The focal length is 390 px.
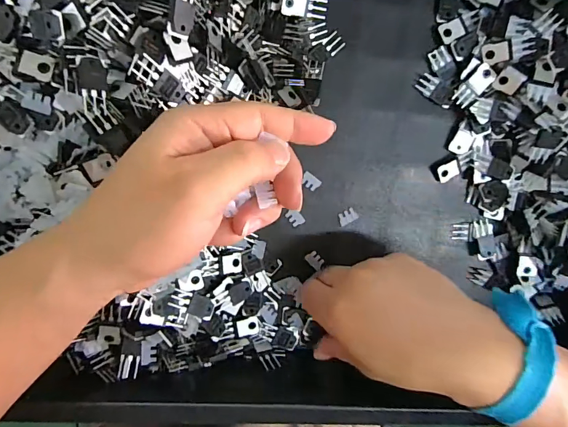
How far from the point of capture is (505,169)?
321 mm

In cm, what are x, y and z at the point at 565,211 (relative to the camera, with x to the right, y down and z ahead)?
(22.5, -0.2, 31.9)

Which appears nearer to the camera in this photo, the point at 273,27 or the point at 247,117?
the point at 247,117

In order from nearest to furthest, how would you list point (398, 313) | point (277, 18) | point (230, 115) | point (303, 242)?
point (230, 115), point (398, 313), point (277, 18), point (303, 242)

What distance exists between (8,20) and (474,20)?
0.321 meters

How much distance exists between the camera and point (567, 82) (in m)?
0.294

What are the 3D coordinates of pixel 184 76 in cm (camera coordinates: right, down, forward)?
(-6.3, -8.6, 24.2)

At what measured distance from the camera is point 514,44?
0.291m

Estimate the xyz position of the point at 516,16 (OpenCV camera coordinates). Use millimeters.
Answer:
(173, -147, 292)

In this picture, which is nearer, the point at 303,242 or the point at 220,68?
the point at 220,68

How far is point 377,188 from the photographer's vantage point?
1.071ft

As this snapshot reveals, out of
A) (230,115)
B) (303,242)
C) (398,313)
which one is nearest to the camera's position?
(230,115)

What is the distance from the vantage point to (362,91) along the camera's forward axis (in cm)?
31.2

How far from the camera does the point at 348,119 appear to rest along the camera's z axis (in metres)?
0.316

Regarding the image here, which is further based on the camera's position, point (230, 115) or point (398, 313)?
point (398, 313)

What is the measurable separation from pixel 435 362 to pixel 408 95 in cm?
20.2

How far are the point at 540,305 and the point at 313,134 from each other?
283 mm

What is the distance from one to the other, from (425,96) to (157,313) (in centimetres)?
26.9

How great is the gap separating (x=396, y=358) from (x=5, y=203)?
266 mm

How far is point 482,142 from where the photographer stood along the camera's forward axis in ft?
1.079

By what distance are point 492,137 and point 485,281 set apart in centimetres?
12.5

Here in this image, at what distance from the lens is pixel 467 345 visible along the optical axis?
233mm

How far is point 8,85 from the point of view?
22.9 cm
